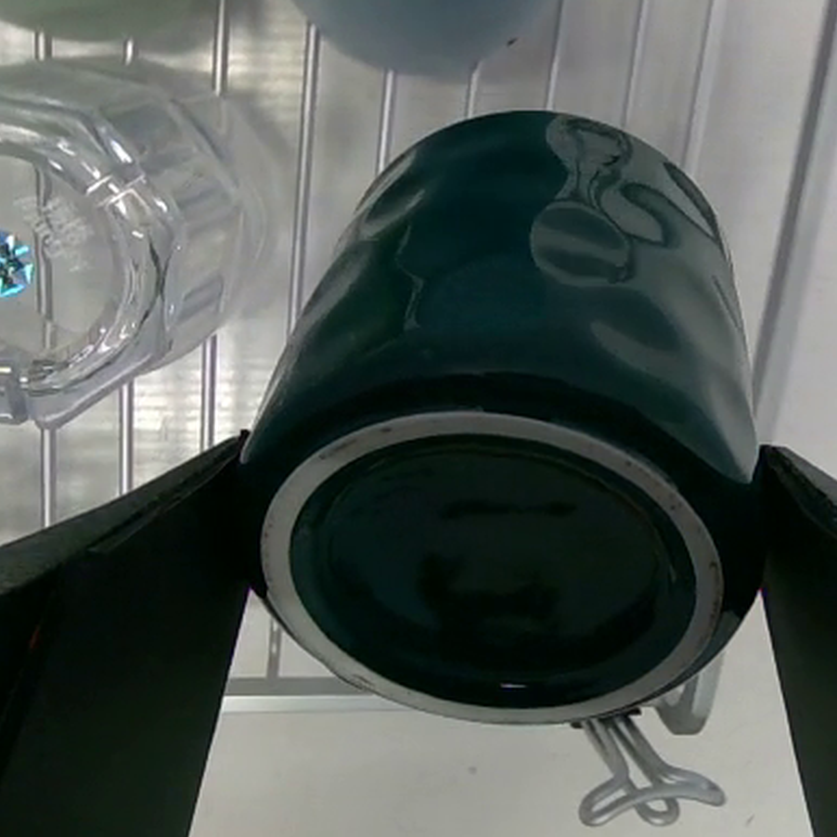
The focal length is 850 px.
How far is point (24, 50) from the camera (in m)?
0.260
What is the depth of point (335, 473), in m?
0.114
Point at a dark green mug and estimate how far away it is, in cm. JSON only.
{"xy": [499, 456], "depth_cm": 11.0}
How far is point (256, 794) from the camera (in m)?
0.356
